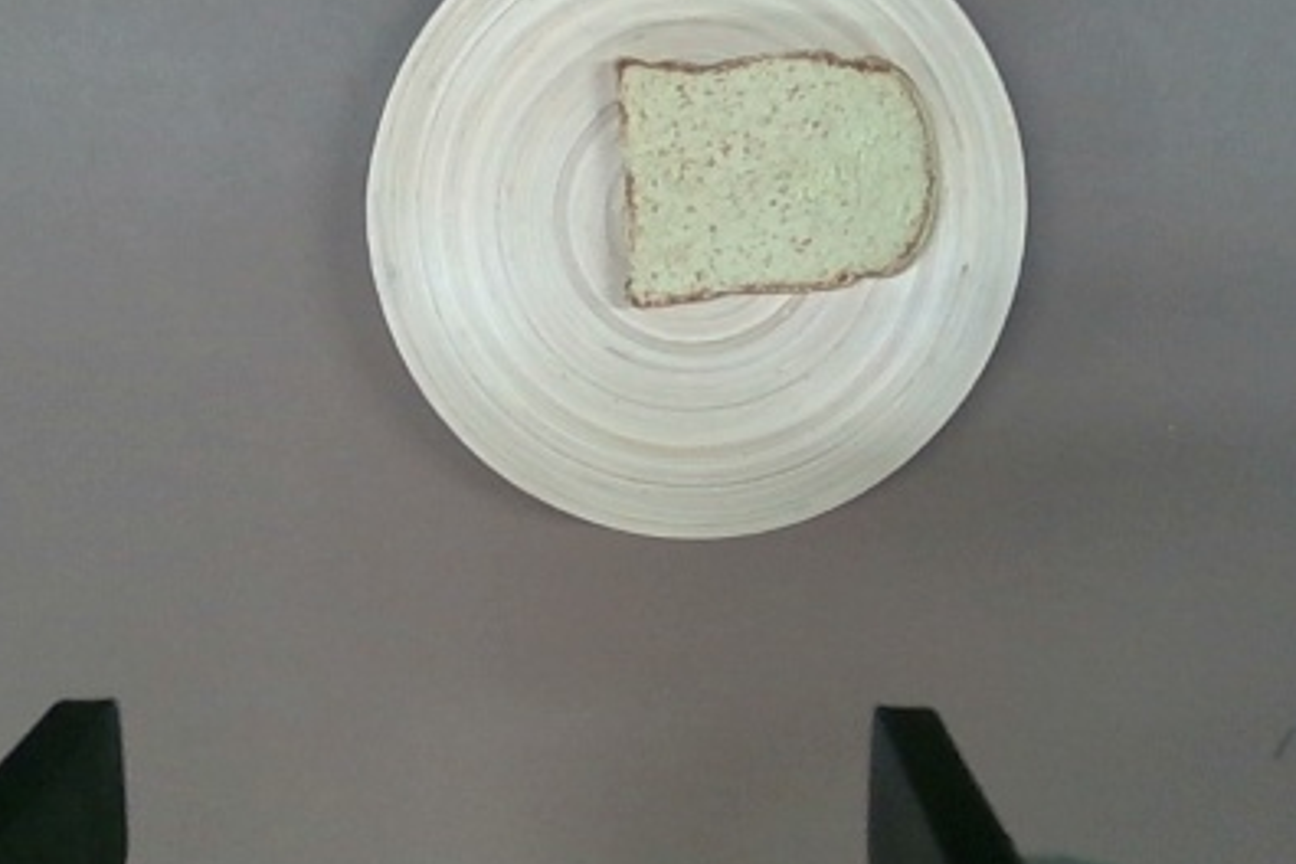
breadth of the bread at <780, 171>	142 millimeters
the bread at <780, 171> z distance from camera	589 millimeters
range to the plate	617 millimeters
